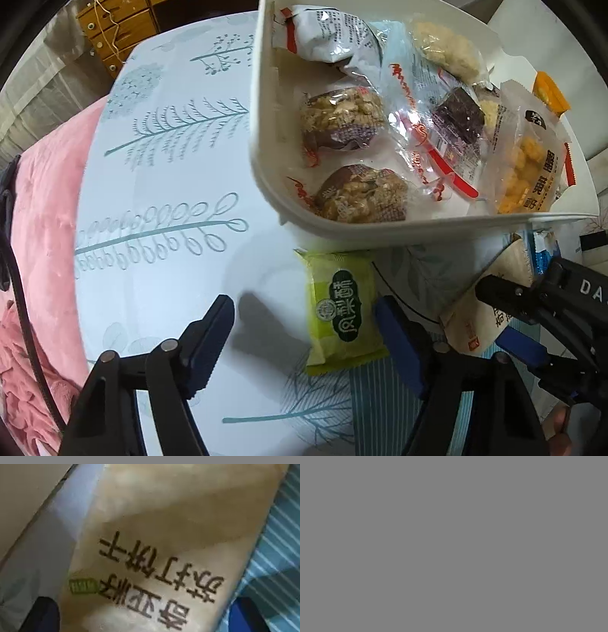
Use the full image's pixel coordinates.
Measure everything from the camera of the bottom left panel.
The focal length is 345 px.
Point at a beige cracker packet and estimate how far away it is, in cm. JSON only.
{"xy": [171, 543], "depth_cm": 11.8}
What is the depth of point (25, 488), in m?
0.119
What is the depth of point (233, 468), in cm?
11.1
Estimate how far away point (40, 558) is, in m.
0.143
